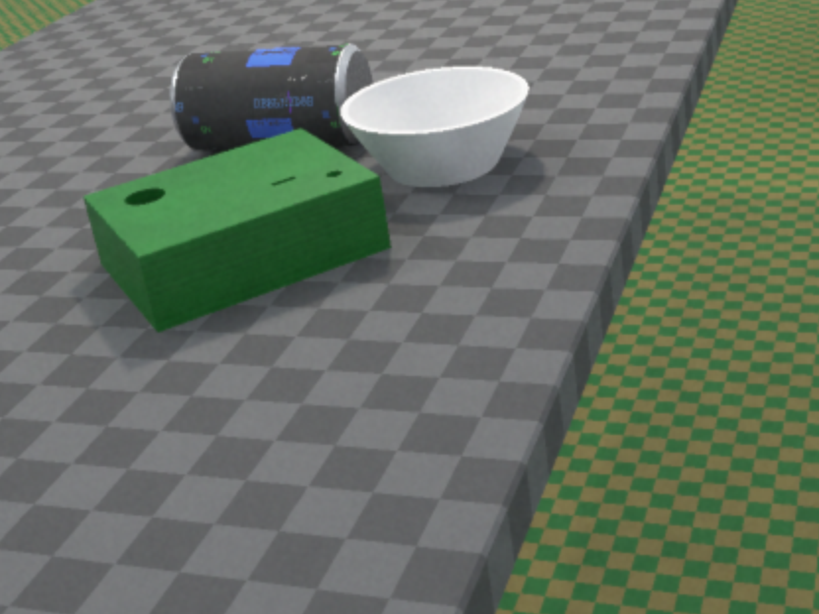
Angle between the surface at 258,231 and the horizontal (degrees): 90 deg
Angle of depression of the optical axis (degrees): 28 deg
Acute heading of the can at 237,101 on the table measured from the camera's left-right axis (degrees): 15 deg
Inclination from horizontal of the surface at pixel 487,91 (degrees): 63 deg
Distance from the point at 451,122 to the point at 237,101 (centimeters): 13.9 cm
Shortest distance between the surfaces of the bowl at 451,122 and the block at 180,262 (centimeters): 2.3 cm
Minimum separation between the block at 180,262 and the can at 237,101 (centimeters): 4.9 cm
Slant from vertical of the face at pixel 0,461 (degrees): 90 deg
